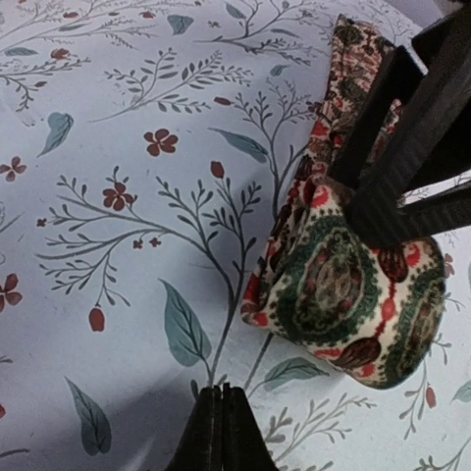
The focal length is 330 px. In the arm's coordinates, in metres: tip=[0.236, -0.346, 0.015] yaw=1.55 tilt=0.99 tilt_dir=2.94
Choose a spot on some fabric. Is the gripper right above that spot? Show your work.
Fabric: pixel (360, 306)
Going straight down, the gripper lands at: (214, 400)
Error right in the image ≈ 0.029 m
Error up in the image ≈ 0.023 m
Image right, in the arm's axes = (cos(yaw), sin(yaw)) = (cos(1.55), sin(1.55)) = (0.021, 1.000)
Image up, in the arm's axes = (-sin(yaw), cos(yaw)) = (-1.000, 0.021)
Move = error right × image right + error up × image up = 0.029 × (0.021, 1.000) + 0.023 × (-1.000, 0.021) = (-0.022, 0.029) m
Goal = tip + move = (0.236, -0.346) + (-0.022, 0.029) = (0.214, -0.317) m
Distance to move = √((-0.022)² + 0.029²) = 0.036 m
Lined up (within 0.02 m)? 0.036 ≥ 0.02, so no
